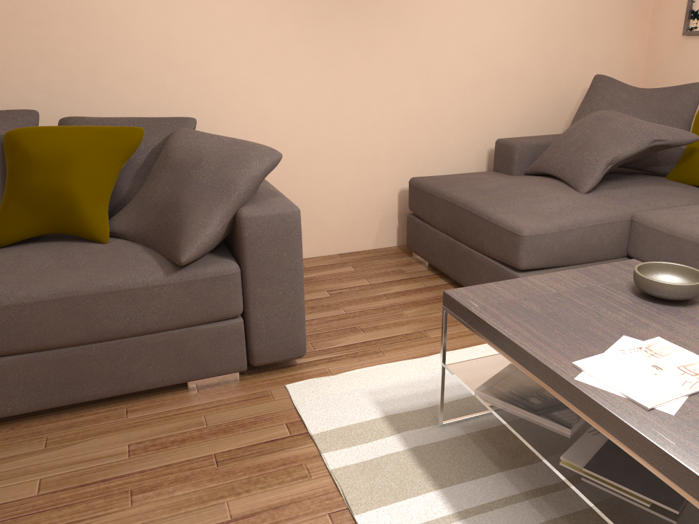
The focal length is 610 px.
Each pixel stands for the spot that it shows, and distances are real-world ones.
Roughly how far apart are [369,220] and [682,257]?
201 cm

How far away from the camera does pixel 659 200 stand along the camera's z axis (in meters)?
3.25

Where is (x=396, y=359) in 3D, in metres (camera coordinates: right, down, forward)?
(0.22, 0.45, 2.80)

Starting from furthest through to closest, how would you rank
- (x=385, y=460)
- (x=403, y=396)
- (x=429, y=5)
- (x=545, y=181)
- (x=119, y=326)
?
(x=429, y=5) → (x=545, y=181) → (x=403, y=396) → (x=119, y=326) → (x=385, y=460)

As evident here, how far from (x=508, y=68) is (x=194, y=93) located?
2.17 m

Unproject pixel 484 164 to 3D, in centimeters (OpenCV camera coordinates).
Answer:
(98, -71, 441)

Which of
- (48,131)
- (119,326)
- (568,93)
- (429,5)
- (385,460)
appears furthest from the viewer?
(568,93)

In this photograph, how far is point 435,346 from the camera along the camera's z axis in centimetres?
291

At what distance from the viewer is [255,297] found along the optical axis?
2.52 m

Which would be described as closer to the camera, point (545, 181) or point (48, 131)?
point (48, 131)

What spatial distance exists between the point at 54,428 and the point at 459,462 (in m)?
1.53

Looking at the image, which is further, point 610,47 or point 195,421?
point 610,47

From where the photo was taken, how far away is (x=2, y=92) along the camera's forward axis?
3211mm

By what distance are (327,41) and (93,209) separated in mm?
1871

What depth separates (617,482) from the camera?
1.58 metres

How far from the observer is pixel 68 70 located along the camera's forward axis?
3287 mm

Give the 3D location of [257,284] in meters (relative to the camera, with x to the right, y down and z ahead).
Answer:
(-0.38, 0.09, 2.50)

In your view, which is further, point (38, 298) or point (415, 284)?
point (415, 284)

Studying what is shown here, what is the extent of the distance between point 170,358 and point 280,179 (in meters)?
1.73

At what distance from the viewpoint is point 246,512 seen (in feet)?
6.22

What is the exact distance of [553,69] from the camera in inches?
172

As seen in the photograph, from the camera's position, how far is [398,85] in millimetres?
3982

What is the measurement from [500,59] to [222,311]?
111 inches
